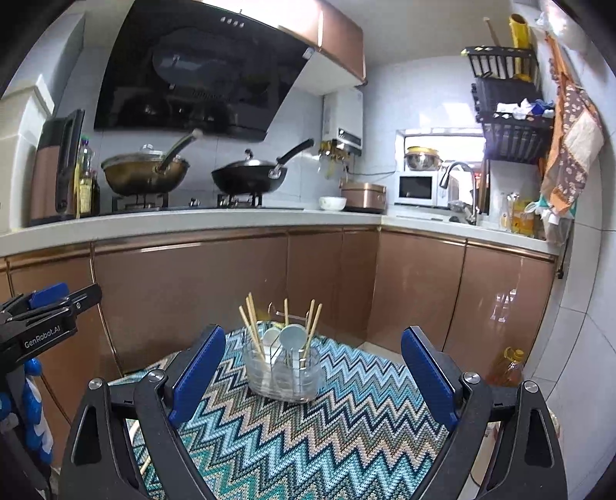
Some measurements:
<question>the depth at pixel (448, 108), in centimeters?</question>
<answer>The camera is 121.6 cm from pixel (448, 108).</answer>
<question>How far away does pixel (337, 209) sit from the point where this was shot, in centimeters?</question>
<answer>The depth is 146.6 cm.</answer>
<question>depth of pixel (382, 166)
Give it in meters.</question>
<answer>1.652 m.</answer>
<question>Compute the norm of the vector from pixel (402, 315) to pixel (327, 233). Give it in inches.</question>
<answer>I'd say 24.0 in.</answer>
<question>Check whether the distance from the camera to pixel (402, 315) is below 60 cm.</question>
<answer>No.</answer>
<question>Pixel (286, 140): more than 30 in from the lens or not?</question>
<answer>Yes.</answer>
